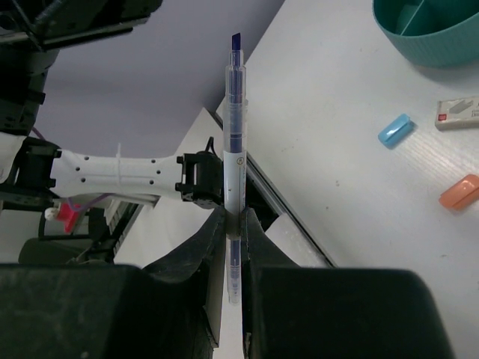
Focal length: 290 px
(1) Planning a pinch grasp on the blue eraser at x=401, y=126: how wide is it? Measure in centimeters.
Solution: 2.5 centimeters, roughly.
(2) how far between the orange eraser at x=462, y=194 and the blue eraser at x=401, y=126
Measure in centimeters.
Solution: I get 11.1 centimeters.
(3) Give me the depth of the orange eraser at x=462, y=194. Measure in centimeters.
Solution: About 31.6 centimeters from the camera.
